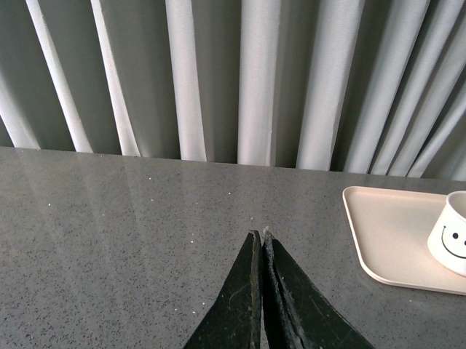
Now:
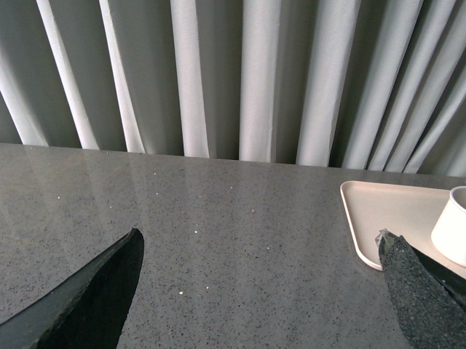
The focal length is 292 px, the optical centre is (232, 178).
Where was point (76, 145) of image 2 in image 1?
[69, 148]
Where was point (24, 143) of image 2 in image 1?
[15, 146]
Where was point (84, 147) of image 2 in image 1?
[77, 150]
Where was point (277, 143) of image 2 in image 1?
[277, 146]
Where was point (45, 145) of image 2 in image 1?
[37, 148]
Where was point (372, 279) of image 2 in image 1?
[377, 293]
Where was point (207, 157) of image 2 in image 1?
[204, 160]
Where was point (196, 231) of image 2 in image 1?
[192, 241]
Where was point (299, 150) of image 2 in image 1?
[300, 153]
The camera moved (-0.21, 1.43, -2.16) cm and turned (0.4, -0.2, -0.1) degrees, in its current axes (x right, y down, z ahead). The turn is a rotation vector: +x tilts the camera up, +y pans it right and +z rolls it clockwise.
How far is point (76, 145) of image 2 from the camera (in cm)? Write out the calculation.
Match in image 1: (69, 148)
Lens distortion: small
With the camera's turn undone = (69, 148) rotated by (-0.4, 0.2, 0.1) degrees = (70, 150)
Shift in x = 70 - 76 = -6 px, too small to triangulate
Estimated depth ~ 74.5 cm
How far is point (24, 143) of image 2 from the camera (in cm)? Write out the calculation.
Match in image 1: (15, 146)
Lens distortion: small
With the camera's turn undone = (15, 146) rotated by (-0.4, 0.2, 0.1) degrees = (17, 148)
Shift in x = 17 - 24 = -7 px, too small to triangulate
Estimated depth ~ 72.3 cm
